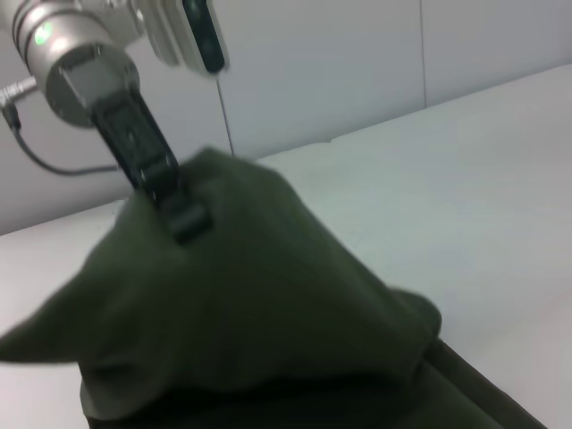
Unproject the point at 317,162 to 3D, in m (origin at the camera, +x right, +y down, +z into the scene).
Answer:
(0.040, -0.081, 0.821)

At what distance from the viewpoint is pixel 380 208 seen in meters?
0.62

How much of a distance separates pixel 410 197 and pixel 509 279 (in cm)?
20.8

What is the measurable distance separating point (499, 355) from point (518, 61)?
871mm

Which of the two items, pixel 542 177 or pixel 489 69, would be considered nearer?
pixel 542 177

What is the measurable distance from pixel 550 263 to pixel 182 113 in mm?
579

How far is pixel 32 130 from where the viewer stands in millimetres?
766

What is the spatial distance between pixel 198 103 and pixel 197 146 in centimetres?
6.7

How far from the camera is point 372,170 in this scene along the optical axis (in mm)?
750

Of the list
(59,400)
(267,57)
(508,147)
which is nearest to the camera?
(59,400)

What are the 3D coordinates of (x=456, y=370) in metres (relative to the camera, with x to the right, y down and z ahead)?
(0.108, 0.101, 0.357)

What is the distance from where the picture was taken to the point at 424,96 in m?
1.02

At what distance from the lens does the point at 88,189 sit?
817mm

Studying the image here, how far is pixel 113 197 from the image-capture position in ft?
2.73

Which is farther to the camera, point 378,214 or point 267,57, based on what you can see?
point 267,57

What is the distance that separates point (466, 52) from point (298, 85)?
34.9 cm

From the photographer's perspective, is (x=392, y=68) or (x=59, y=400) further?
(x=392, y=68)

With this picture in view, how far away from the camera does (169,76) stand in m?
0.82

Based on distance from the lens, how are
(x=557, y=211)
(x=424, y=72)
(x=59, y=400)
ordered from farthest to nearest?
1. (x=424, y=72)
2. (x=557, y=211)
3. (x=59, y=400)

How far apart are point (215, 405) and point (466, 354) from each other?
172mm

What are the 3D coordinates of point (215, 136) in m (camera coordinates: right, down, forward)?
(-0.122, -0.128, 0.873)

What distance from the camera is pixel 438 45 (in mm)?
996

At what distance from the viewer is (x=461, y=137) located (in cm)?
81.3
